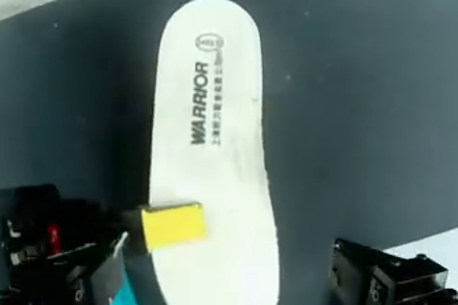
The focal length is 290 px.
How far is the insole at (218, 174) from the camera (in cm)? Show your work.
Actual span ≈ 7.4 cm
Edges: (149, 180), (266, 170)
Apparent span = sqrt((266 - 149)^2 + (180 - 170)^2) = 117 px
Depth = focal length * actual span / apparent span = 290 * 7.4 / 117 = 18.3 cm
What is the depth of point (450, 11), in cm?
27.7
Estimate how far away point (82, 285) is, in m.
0.070
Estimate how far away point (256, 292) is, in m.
0.182
